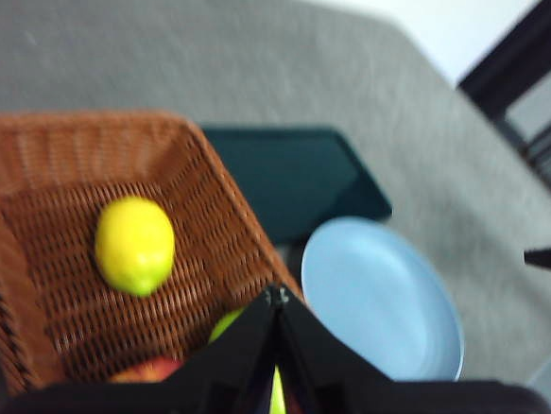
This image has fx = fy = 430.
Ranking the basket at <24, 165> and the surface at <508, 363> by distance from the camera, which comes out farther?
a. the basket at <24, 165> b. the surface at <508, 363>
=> b
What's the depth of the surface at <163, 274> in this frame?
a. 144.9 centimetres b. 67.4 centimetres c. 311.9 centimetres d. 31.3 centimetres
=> d
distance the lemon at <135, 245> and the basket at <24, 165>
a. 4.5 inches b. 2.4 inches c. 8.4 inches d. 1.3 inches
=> a
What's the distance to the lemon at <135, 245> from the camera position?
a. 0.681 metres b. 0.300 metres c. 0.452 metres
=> b
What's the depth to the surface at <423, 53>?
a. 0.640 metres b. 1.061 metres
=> b
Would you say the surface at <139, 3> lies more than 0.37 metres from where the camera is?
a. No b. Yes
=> b
